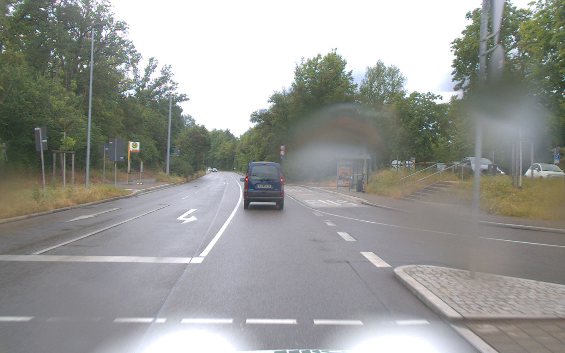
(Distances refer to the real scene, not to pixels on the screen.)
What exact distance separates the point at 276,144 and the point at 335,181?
62.1ft

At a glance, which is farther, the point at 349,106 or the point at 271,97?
the point at 271,97

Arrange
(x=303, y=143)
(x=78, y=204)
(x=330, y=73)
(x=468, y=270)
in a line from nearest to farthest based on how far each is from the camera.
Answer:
1. (x=468, y=270)
2. (x=78, y=204)
3. (x=303, y=143)
4. (x=330, y=73)

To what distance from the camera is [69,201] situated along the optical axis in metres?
17.7

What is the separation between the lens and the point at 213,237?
1076 cm

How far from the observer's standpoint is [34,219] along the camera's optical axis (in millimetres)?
14696

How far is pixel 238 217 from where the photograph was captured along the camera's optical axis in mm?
15411

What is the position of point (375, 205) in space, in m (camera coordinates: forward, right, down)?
(21.43, 3.96, 1.36)

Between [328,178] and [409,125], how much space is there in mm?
23267

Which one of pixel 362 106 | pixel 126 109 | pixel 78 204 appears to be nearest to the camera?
pixel 78 204

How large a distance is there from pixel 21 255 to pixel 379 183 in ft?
84.6

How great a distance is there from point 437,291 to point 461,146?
2444 inches

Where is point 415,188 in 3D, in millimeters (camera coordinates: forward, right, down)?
(25717, 6975, 751)

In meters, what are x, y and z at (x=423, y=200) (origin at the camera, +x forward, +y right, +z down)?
(22.45, 6.46, 1.22)

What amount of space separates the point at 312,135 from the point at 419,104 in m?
27.1

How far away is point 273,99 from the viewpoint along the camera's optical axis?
58.6m

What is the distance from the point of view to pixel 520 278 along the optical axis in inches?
252

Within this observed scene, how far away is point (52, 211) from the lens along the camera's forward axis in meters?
15.9

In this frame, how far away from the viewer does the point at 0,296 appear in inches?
223

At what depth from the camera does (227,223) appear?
44.3 ft

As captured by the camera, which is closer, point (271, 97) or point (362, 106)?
point (362, 106)

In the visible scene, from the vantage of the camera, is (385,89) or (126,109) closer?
(385,89)

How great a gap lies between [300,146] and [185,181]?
13776mm
